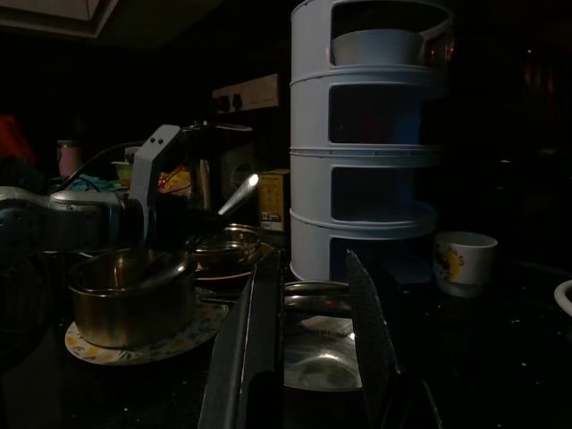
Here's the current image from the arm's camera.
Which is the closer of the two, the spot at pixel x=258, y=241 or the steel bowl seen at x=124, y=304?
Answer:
steel bowl seen at x=124, y=304
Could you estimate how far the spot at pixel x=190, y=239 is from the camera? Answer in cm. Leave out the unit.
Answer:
42.4
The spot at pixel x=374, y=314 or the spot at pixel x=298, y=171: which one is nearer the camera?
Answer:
spot at pixel x=374, y=314
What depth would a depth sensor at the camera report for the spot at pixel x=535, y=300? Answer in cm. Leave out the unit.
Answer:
50.3
